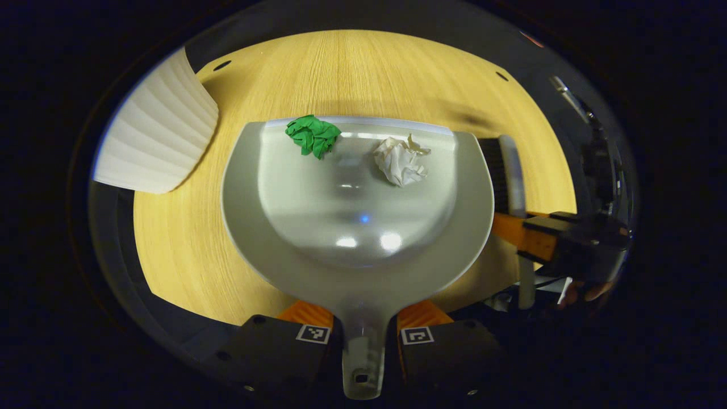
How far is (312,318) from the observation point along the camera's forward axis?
0.260 feet

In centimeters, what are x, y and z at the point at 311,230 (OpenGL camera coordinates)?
(-4.2, -2.1, -14.6)

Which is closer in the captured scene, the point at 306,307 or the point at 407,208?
the point at 306,307

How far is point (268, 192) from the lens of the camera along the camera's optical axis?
5.73 inches

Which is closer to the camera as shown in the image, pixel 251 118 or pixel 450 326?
pixel 450 326

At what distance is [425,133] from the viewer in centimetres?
14.9

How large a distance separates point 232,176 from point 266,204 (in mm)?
42

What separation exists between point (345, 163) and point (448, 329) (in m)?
0.151

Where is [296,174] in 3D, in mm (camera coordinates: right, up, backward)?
(-57, 34, -148)

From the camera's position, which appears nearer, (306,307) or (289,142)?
(306,307)

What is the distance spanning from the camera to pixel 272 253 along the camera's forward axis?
0.119m

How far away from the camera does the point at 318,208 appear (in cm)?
14.9

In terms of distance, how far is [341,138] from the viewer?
0.147m

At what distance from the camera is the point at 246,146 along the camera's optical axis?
0.126 m

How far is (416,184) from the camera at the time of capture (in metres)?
0.154

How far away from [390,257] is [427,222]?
0.047 m

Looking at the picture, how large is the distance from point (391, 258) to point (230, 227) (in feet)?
0.414

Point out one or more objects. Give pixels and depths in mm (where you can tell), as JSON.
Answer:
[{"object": "white ribbed garbage bin", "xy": [156, 145]}, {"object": "broom", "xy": [507, 170]}, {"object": "desk", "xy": [363, 74]}, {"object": "crumpled white paper ball", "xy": [400, 161]}, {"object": "crumpled green paper ball", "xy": [312, 135]}, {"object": "dustpan", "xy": [358, 238], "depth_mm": 148}]
